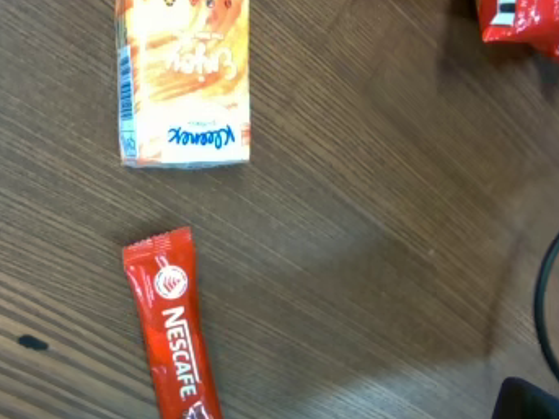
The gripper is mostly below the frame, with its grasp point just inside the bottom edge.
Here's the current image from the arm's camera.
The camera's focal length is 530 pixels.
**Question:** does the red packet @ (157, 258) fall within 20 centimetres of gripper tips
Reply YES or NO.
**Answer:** YES

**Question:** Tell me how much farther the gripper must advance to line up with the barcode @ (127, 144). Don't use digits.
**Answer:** fourteen centimetres

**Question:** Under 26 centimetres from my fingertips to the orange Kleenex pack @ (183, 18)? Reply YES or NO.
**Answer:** YES

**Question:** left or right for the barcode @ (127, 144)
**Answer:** left

